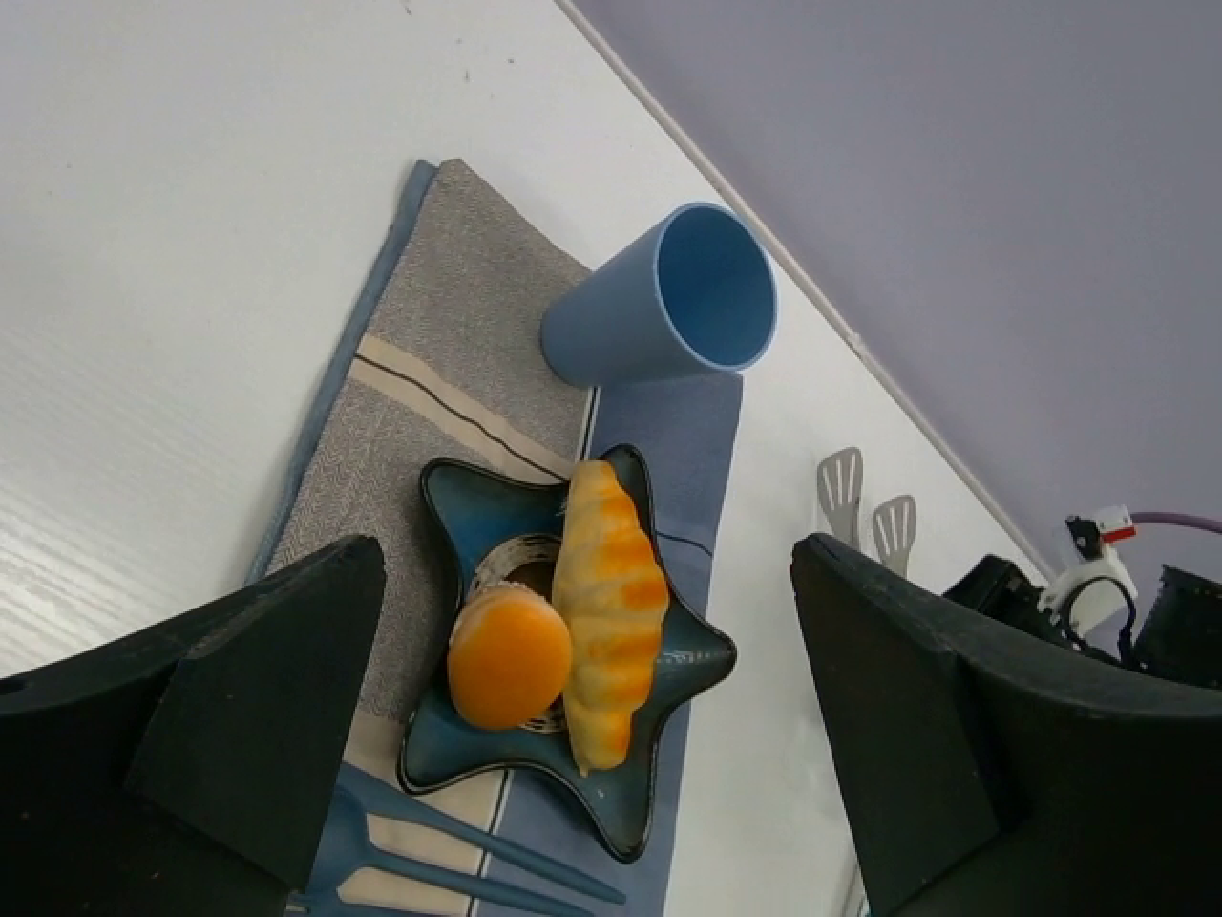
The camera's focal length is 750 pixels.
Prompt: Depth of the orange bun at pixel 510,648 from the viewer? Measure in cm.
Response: 31.5

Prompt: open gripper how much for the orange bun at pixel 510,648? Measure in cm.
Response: 5.4

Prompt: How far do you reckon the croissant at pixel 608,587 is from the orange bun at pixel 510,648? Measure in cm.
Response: 5.7

